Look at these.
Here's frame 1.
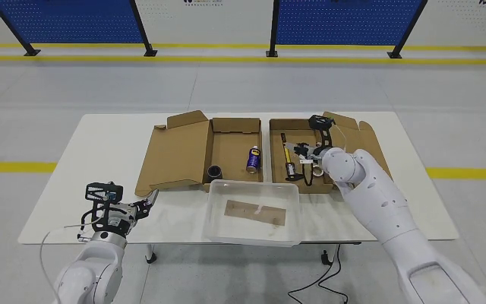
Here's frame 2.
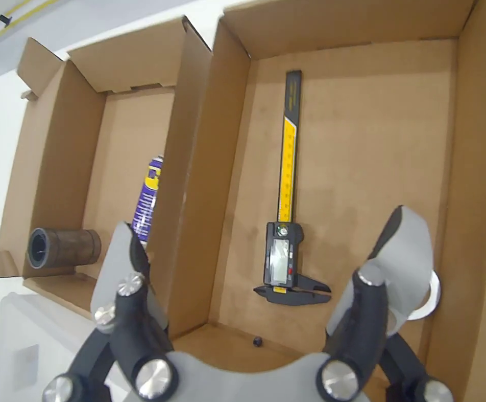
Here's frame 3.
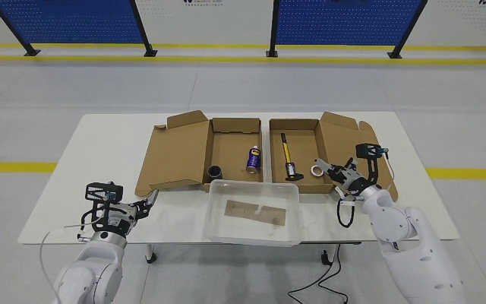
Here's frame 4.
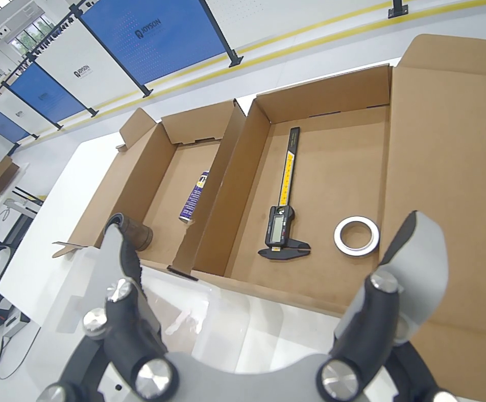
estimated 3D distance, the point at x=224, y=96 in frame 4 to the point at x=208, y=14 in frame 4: 75.6 cm
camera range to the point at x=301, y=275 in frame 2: 22.3 cm
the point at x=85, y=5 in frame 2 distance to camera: 216.0 cm
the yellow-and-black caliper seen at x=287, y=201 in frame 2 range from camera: 23.3 cm
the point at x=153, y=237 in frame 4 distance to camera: 48.1 cm
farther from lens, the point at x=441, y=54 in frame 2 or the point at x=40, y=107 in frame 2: the point at x=40, y=107 in frame 2
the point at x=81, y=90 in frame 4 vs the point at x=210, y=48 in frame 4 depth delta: 133.9 cm
